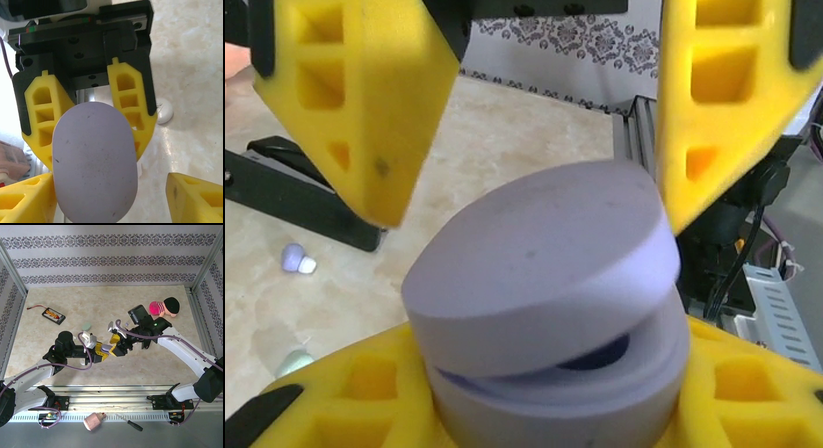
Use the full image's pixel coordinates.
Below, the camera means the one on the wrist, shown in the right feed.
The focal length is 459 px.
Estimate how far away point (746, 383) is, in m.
0.070
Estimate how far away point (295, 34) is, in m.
0.090
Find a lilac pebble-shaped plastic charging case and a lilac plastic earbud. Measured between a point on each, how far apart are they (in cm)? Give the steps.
Lilac pebble-shaped plastic charging case: pixel (537, 274), depth: about 5.5 cm
Lilac plastic earbud: pixel (298, 259), depth: about 32.7 cm
Difference across the image: about 18.8 cm
Depth difference = 32.7 - 5.5 = 27.2 cm
Distance = sqrt(difference across the image^2 + depth difference^2) = sqrt(18.8^2 + 27.2^2) = 33.1 cm
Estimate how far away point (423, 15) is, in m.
0.116
